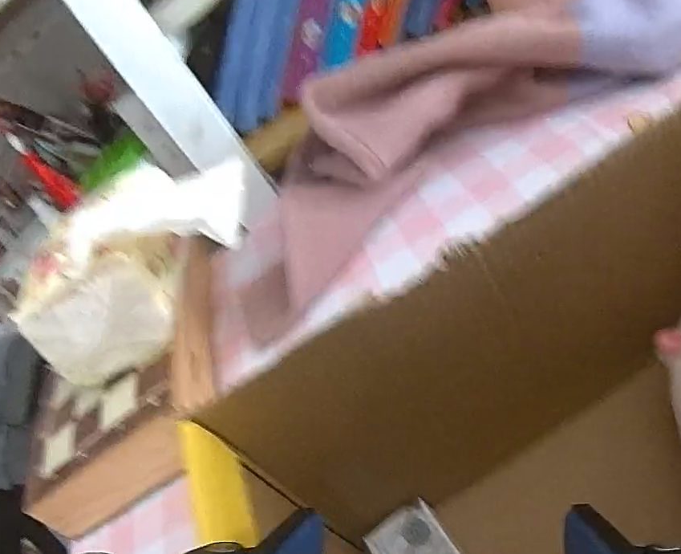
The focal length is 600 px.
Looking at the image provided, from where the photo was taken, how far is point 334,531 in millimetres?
224

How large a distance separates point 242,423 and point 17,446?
1.295ft

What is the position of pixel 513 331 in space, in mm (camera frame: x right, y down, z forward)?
(58, 18, 195)

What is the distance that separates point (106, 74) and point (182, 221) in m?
0.408

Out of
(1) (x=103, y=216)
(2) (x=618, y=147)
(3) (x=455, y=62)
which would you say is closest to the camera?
(2) (x=618, y=147)

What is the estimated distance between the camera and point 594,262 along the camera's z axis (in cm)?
18.7

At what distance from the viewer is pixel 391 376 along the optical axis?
192 mm

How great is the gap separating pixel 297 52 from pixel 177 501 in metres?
0.383

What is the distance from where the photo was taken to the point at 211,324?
1.417 ft

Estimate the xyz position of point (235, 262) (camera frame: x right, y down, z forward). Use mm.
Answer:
(-84, -13, 474)

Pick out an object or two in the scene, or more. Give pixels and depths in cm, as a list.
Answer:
- brown cardboard box (508, 319): 19.2 cm
- pink-and-lilac garment (484, 60): 38.4 cm
- chessboard (107, 399): 35.4 cm
- pink checked cloth (443, 197): 39.8 cm

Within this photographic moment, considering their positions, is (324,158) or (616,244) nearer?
(616,244)

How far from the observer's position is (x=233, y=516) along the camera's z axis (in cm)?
16.1

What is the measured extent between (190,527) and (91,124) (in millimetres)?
459

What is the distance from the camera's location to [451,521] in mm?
232

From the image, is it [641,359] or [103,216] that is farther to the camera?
[103,216]

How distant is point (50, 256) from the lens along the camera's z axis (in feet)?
1.100

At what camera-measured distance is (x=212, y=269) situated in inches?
19.23
